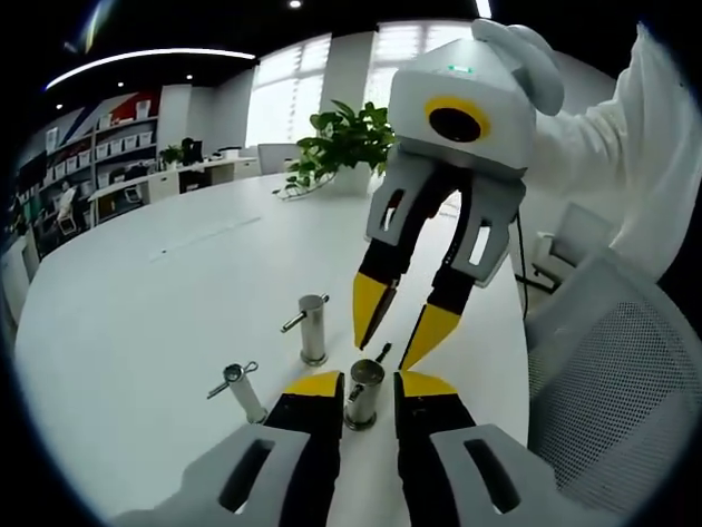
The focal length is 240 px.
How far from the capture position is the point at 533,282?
1803mm

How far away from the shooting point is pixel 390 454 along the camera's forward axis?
0.126 m

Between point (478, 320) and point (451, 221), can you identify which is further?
point (451, 221)

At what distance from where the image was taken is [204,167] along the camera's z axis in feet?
10.006

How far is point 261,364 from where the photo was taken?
0.622 ft

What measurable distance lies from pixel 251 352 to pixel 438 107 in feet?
0.765

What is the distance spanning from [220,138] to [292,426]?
5.450 metres

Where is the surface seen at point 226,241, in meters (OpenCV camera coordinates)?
(-0.241, -0.044, 0.411)

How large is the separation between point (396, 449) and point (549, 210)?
242.4 centimetres

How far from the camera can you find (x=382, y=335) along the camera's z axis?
23.9cm

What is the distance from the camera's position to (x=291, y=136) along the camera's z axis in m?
3.048

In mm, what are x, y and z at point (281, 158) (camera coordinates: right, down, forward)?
(-525, -778, 1580)

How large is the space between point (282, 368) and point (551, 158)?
2497mm

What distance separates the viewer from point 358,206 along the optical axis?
0.703 meters

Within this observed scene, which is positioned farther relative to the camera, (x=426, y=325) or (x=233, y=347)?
(x=233, y=347)

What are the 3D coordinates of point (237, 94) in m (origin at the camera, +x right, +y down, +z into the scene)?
(-2.247, -3.281, 3.304)

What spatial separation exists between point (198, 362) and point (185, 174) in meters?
4.146

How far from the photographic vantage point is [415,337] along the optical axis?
0.412 ft

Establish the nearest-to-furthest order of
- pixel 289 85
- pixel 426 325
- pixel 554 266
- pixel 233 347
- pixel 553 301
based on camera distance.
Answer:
pixel 426 325, pixel 233 347, pixel 553 301, pixel 554 266, pixel 289 85

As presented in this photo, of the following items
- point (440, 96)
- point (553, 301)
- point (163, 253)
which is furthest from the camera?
point (163, 253)

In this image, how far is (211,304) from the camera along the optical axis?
0.251 metres

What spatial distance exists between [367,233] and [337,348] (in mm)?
129

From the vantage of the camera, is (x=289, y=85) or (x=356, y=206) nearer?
(x=356, y=206)
